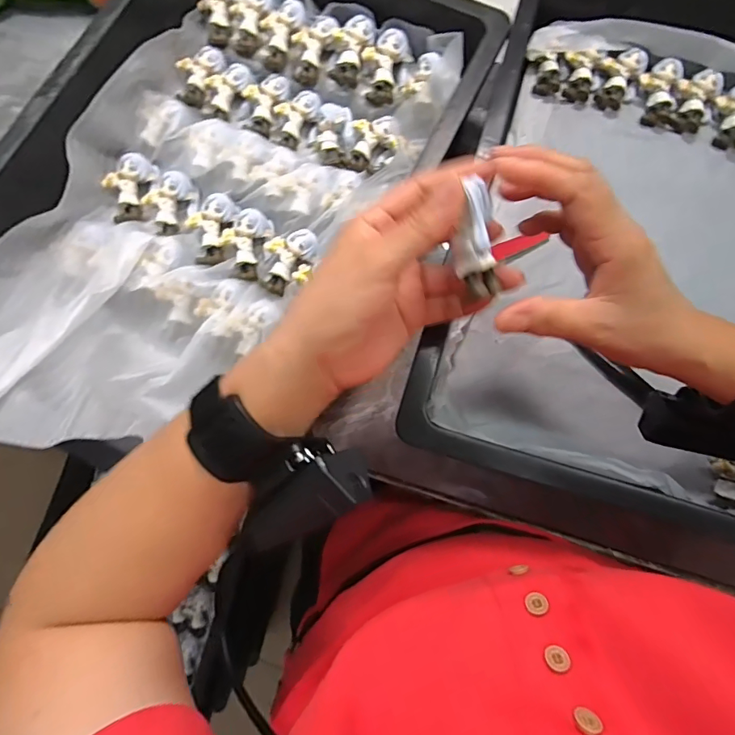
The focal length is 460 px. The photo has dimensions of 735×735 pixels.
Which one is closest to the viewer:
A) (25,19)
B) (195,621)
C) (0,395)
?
(0,395)

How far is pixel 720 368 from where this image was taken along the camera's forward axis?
23.7 cm

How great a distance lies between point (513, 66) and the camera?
0.345m

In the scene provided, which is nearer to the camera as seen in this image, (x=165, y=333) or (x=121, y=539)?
(x=121, y=539)

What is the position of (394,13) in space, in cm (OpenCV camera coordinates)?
(2.5, -31.6, 38.8)

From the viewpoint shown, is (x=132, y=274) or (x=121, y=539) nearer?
(x=121, y=539)

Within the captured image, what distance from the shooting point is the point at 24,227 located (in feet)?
1.280

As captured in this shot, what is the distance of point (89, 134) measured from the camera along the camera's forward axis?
393 millimetres

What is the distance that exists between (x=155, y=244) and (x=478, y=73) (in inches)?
11.75

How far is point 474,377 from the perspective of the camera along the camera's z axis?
0.387 metres

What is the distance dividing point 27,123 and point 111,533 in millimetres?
316

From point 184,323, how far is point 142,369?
0.158ft

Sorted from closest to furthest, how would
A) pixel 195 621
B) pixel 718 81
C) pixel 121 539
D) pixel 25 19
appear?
pixel 121 539 → pixel 718 81 → pixel 25 19 → pixel 195 621

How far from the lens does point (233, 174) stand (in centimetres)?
40.8

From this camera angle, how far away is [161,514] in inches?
9.31

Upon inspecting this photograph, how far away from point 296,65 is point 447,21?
0.146 meters

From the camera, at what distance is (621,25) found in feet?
1.305

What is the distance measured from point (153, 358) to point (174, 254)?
8.8 cm

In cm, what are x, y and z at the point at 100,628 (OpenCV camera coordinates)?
(-12.1, 11.8, 22.9)

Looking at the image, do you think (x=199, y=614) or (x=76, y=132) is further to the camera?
(x=199, y=614)

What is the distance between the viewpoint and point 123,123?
408mm

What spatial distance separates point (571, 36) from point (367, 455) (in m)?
0.436

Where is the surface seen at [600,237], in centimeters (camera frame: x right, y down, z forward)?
(11.9, -6.7, 21.9)
